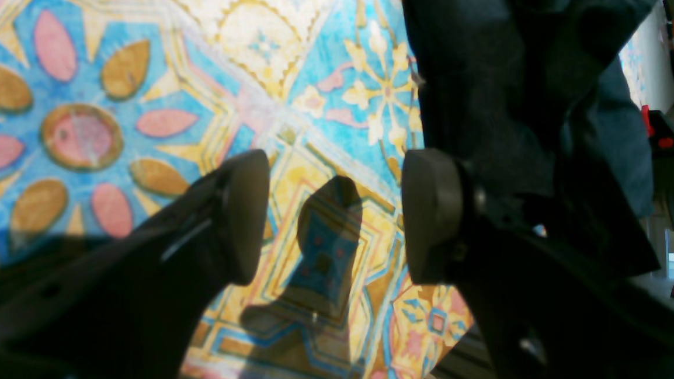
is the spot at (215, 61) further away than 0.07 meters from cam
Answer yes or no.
yes
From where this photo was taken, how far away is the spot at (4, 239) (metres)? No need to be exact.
0.08 meters
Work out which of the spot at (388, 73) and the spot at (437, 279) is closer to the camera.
the spot at (437, 279)
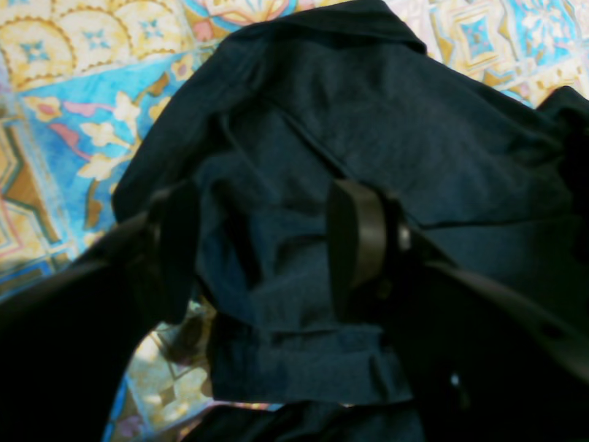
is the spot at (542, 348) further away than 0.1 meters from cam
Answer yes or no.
no
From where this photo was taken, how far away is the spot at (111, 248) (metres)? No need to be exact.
0.08 meters
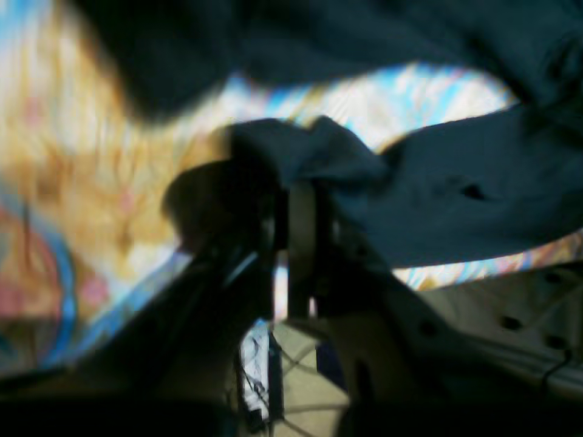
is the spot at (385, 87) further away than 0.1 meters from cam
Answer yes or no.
yes
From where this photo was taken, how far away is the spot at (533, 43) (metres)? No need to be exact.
0.27 meters
